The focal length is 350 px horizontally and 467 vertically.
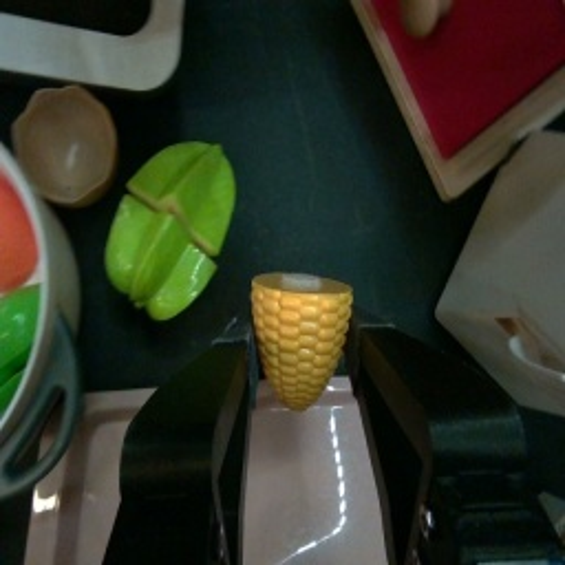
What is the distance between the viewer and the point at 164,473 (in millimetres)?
71

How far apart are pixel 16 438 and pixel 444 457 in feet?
0.507

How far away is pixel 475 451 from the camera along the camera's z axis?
2.80 inches

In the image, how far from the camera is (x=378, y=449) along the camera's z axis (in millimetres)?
109

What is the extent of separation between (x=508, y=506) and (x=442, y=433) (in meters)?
0.015

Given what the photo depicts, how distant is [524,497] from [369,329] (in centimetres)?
5.3

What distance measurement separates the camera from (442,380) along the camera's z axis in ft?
0.274

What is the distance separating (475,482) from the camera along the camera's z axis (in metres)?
0.071

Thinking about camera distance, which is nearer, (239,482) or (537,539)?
(537,539)

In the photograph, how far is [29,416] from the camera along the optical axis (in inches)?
5.51

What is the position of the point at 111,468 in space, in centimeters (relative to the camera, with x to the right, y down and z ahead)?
(-9.3, 7.6, 18.7)

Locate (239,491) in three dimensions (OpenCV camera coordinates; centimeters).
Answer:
(-1.3, 4.7, 10.5)

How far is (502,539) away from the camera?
6.4 cm

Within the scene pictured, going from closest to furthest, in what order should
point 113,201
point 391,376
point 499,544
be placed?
point 499,544, point 391,376, point 113,201

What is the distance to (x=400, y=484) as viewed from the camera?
0.103 m

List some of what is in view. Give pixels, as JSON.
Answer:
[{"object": "black desk", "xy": [332, 135]}]

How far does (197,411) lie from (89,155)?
0.534ft

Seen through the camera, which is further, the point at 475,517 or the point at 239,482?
the point at 239,482
